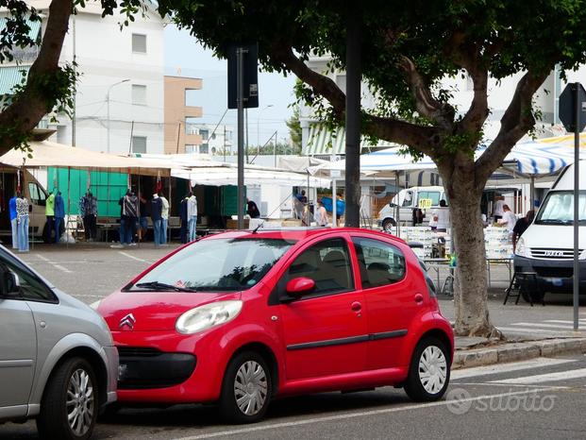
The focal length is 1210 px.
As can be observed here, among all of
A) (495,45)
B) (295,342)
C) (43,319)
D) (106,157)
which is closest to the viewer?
(43,319)

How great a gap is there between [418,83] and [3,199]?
90.4ft

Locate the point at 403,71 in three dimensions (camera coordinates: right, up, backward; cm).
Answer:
(150, 202, -1645)

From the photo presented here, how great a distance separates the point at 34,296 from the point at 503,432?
3.62 metres

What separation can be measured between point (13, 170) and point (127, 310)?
105 feet

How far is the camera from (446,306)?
72.0 feet

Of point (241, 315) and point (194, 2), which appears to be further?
point (194, 2)

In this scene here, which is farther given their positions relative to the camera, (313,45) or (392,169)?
(392,169)

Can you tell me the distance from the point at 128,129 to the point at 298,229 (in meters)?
65.8

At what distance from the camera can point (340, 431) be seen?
9.23m

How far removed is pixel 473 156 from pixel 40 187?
28257 millimetres

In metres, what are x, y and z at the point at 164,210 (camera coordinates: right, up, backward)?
(-4.28, 0.33, -40.44)

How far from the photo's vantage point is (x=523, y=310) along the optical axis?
21.8 metres

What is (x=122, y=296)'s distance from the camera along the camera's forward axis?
10110 mm

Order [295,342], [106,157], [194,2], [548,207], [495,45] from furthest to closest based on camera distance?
[106,157], [548,207], [495,45], [194,2], [295,342]

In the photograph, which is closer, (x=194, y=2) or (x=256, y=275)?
(x=256, y=275)

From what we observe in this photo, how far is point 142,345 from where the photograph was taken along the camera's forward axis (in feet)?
30.9

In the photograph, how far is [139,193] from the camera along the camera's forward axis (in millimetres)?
41815

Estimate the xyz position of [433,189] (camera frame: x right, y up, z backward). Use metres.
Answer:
(6.69, 1.46, -57.65)

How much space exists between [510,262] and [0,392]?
19.8 m

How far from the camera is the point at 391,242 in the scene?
11.3 meters

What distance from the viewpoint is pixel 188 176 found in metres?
43.8

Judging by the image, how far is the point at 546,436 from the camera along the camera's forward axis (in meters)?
8.94
